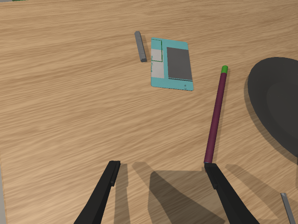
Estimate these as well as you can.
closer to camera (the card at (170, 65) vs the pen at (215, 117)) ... pen
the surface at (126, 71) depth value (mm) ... 211
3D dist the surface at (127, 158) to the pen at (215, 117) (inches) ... 4.2
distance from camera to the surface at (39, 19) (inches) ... 8.9
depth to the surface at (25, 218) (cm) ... 13.1
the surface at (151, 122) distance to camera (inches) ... 7.3
